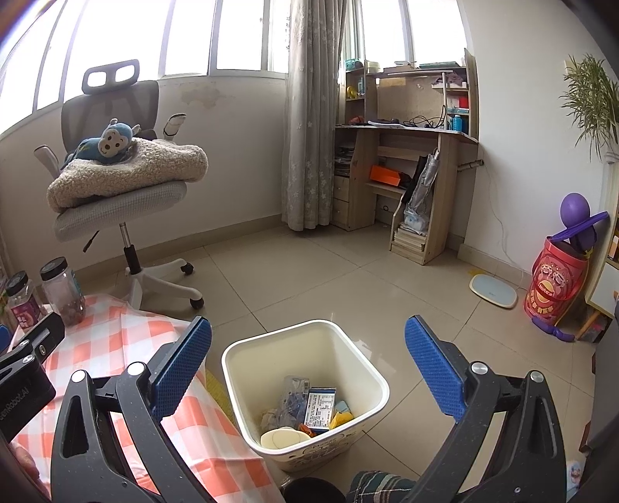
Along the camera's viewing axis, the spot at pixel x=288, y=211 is 149.3 cm out.
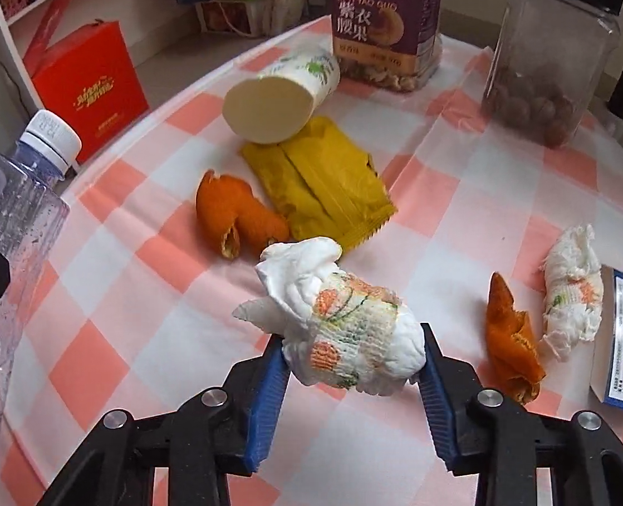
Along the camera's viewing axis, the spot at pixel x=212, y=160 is 26.4 cm out.
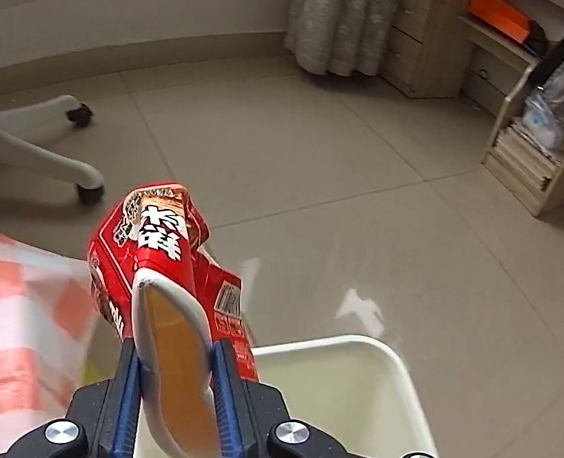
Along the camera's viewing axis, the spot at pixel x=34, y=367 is 28.2 cm out.
